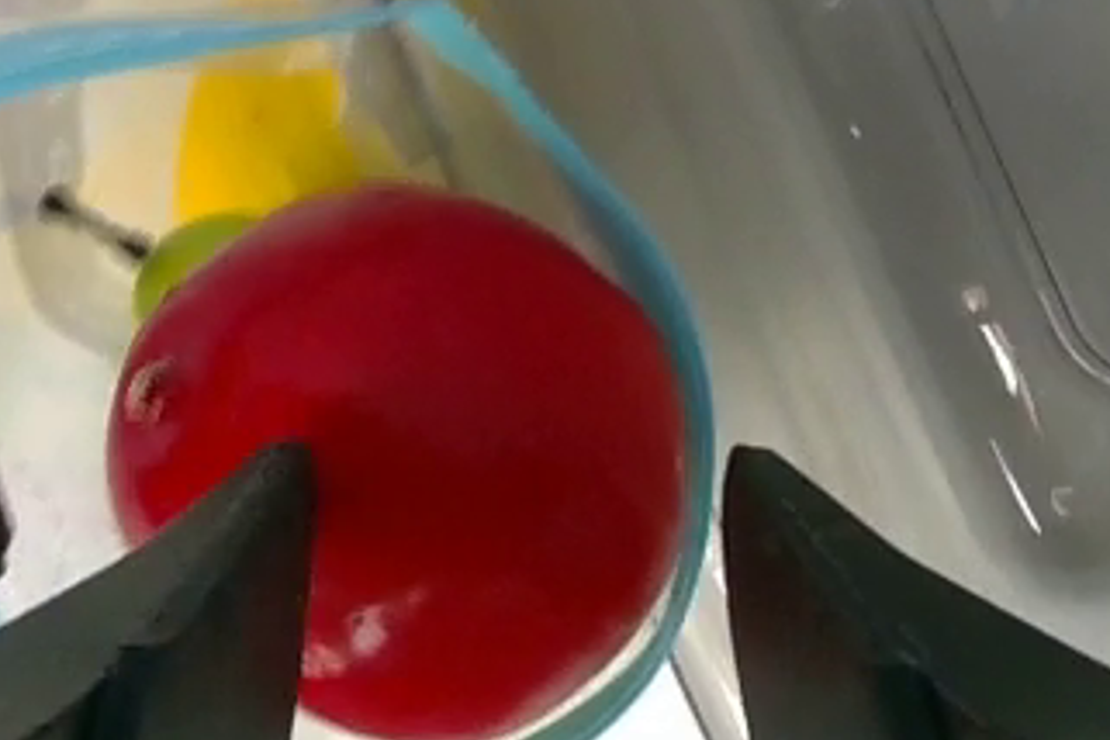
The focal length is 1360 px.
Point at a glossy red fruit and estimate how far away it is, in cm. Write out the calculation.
Pixel: (475, 392)
Endpoints: (213, 260), (620, 645)
Apparent size = √((620 - 213)² + (645 - 260)²) = 560 px
True size ≈ 7.0 cm
Distance from the camera = focal length · true size / apparent size = 1360 · 7.0 / 560 = 17.0 cm
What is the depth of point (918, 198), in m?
0.282
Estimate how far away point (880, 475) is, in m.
0.297
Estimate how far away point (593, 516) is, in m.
0.162
